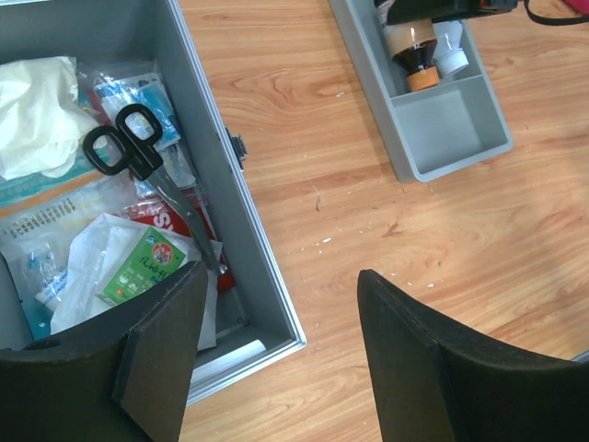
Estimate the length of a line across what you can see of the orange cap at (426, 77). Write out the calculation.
True span ~ 3.0 cm
Edge pixels: (409, 84), (438, 74)
Span in pixels = sqrt((438 - 409)**2 + (84 - 74)**2) = 31 px
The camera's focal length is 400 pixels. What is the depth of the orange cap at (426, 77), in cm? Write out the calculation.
Depth = focal length * true span / span in pixels = 400 * 3.0 / 31 = 38.7 cm
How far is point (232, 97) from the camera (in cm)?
36.9
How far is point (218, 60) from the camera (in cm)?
37.0
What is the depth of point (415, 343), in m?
0.084
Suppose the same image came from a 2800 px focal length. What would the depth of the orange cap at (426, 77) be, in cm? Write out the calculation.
Depth = focal length * true span / span in pixels = 2800 * 3.0 / 31 = 271.0 cm
